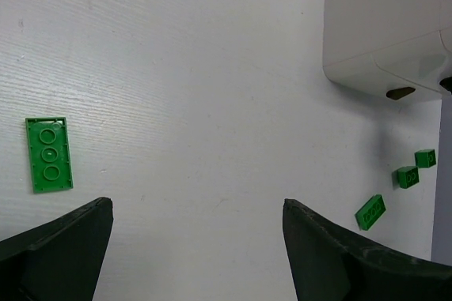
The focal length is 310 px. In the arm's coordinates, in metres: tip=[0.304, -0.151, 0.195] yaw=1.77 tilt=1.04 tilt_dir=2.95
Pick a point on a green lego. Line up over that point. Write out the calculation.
Green lego: at (47, 132)
Spot straight below the gripper: (99, 193)
Error right in the image ≈ -0.048 m
Error up in the image ≈ 0.055 m
Image right, in the arm's axes = (cos(yaw), sin(yaw)) = (cos(1.77), sin(1.77)) = (-0.198, 0.980)
Image up, in the arm's axes = (-sin(yaw), cos(yaw)) = (-0.980, -0.198)
Move = error right × image right + error up × image up = -0.048 × (-0.198, 0.980) + 0.055 × (-0.980, -0.198) = (-0.044, -0.058) m
New position = tip + move = (0.304, -0.151) + (-0.044, -0.058) = (0.260, -0.209) m
Length of the move = √((-0.044)² + (-0.058)²) = 0.073 m
Lined up before moving (within 0.02 m)? 0.073 ≥ 0.02, so no
